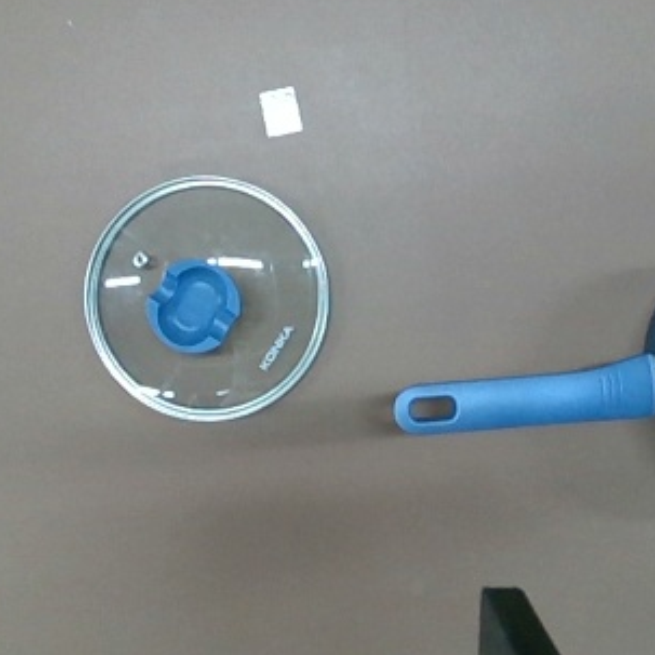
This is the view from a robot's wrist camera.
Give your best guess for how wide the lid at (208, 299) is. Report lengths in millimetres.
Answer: 171
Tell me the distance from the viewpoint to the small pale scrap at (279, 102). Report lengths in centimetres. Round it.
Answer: 58
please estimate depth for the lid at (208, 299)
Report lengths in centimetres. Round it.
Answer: 54
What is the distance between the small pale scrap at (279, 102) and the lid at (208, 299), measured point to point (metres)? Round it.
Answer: 0.15
